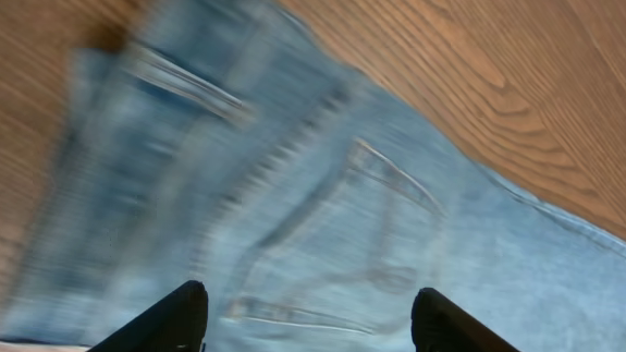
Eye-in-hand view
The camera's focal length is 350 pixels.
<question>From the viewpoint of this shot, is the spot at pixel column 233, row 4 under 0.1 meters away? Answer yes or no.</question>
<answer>no</answer>
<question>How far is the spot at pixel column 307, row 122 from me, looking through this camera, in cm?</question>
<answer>24.8 centimeters</answer>
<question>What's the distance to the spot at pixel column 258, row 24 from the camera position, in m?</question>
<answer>0.224 meters</answer>
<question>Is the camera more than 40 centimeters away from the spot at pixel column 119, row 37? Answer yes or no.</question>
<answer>no</answer>
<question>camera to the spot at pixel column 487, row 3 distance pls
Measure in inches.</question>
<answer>10.9 inches</answer>
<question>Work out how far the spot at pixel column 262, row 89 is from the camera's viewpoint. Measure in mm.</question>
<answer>233 millimeters</answer>
